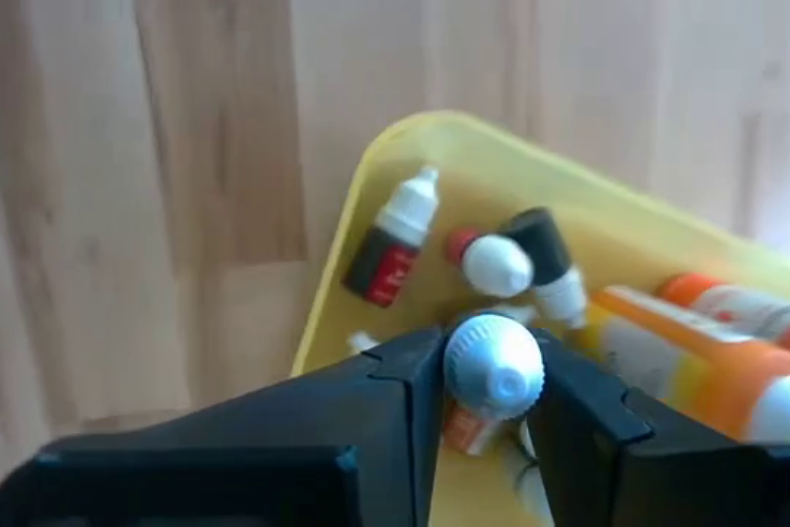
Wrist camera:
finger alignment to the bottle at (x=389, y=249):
28 mm left / 6 mm up
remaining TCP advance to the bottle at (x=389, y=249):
52 mm
